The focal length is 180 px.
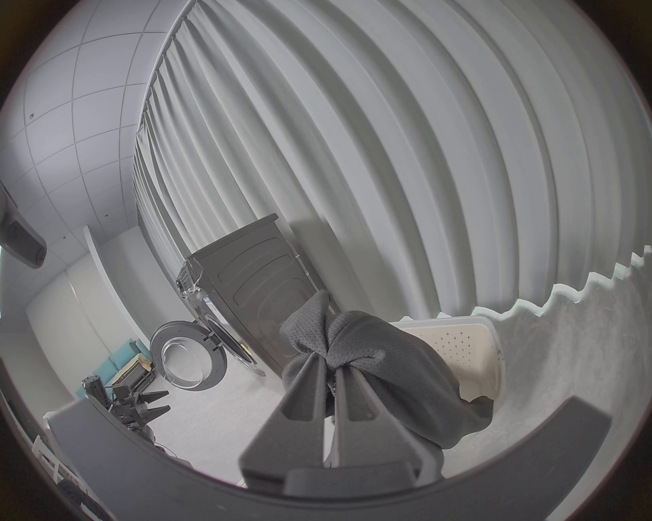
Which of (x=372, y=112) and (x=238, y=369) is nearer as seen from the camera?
(x=372, y=112)

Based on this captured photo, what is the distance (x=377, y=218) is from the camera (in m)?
0.69

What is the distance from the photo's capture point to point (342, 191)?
735mm

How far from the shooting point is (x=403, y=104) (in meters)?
0.43

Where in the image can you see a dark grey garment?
(394, 370)

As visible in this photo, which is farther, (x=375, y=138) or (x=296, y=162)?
(x=296, y=162)

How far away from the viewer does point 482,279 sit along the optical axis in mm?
593

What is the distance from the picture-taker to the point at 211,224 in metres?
1.24

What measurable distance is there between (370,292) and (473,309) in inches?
20.35

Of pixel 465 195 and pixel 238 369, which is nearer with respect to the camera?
pixel 465 195

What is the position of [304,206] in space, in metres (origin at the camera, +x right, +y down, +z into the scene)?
(-0.108, -0.264, 0.844)

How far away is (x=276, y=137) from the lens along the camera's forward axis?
2.333ft

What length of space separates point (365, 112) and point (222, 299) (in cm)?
80.2

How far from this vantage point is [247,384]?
105.4 centimetres

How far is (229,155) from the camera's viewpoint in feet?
2.78

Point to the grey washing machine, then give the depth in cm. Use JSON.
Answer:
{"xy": [251, 285], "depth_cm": 58.4}

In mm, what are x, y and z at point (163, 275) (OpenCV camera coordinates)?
(-3975, 383, 3350)

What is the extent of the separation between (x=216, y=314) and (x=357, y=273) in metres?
0.60

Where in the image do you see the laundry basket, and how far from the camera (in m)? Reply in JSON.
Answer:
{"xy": [472, 347], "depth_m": 0.398}

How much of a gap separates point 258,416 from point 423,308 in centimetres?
108.0
